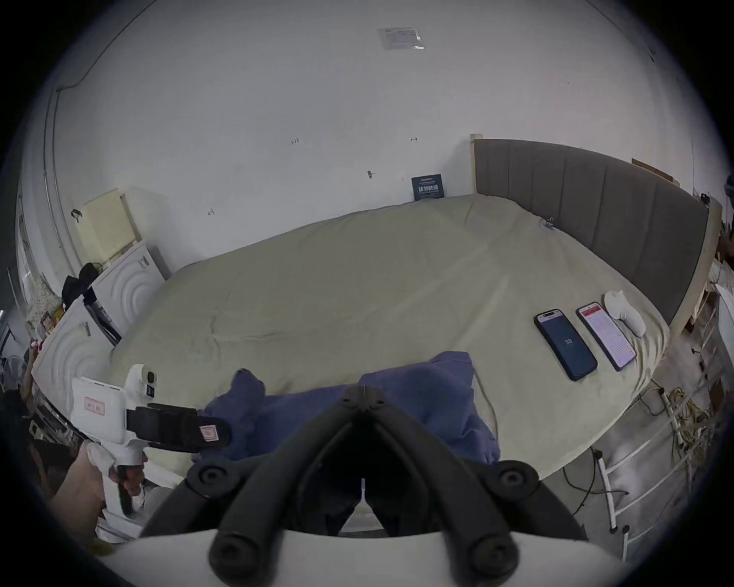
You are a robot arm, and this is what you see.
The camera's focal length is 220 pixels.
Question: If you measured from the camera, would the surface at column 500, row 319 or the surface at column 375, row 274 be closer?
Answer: The surface at column 500, row 319

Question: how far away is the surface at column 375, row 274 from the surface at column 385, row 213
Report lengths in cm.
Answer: 52.5cm

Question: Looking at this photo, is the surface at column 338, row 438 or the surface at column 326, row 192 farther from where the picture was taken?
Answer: The surface at column 326, row 192

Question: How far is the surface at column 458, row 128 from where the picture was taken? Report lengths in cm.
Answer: 89.6cm

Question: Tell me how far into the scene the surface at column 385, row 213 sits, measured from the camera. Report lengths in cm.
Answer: 96.1cm

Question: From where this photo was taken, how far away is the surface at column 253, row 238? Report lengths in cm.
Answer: 117.7cm

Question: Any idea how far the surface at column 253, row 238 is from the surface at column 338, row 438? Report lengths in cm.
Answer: 135.9cm

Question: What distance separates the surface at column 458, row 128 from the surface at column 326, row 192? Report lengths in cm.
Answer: 83.0cm

